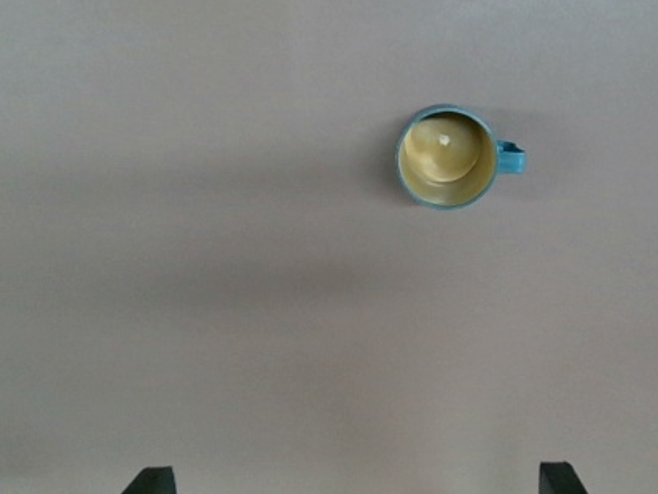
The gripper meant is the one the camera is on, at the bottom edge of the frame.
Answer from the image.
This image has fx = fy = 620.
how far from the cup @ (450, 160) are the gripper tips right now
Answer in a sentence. Distance from the claw tips to the cup @ (450, 160) is estimated at 44.8 cm.
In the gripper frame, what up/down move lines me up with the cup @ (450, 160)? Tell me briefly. Shift 9.6 cm up.
